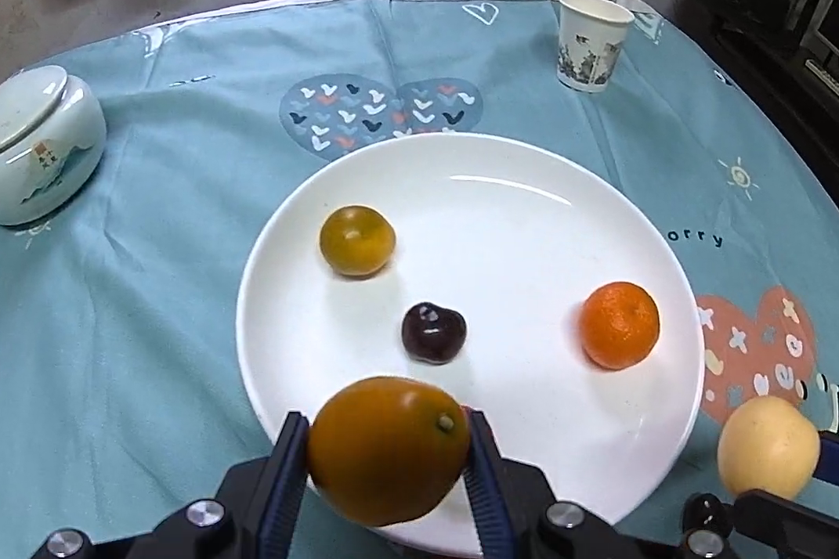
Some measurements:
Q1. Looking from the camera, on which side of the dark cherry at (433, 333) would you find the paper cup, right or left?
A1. right

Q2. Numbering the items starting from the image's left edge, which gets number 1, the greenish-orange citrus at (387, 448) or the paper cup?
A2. the greenish-orange citrus

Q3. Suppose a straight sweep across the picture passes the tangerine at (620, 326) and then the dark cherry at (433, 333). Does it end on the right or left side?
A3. left

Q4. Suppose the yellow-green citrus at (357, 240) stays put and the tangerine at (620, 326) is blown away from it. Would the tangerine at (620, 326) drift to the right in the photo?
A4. yes

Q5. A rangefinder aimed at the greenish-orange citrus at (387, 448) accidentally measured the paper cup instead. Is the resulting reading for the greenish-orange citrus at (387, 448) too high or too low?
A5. too high

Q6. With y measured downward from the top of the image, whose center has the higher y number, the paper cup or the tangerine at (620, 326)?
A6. the tangerine

